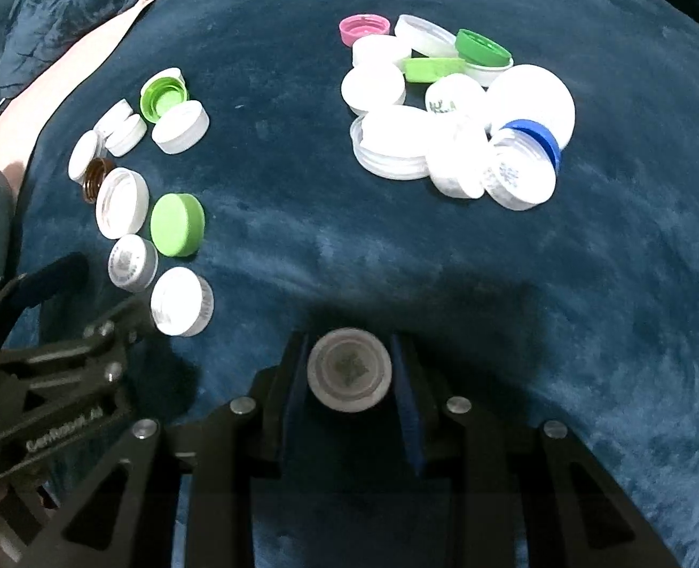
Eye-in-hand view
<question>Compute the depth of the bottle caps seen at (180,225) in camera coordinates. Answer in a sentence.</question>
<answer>The distance between the lens and the bottle caps seen at (180,225) is 5.4in.</answer>
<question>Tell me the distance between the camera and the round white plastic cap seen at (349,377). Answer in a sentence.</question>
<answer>From the lens, the round white plastic cap seen at (349,377) is about 4.6in away.</answer>
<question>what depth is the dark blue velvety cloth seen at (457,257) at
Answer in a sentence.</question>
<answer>By my estimate, the dark blue velvety cloth seen at (457,257) is 4.9in from the camera.</answer>
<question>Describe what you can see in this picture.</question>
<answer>A black gripper is over a round cap on a dark blue cloth, with groups of mostly white caps and lids, plus some green, pink, blue and brown ones, lying farther away.</answer>
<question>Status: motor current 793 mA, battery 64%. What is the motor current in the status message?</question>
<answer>The motor current is 793 mA.</answer>
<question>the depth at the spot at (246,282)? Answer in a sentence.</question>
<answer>The camera is separated from the spot at (246,282) by 5.4in.</answer>
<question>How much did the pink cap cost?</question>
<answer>I can't tell the price of the pink cap from the photo.</answer>
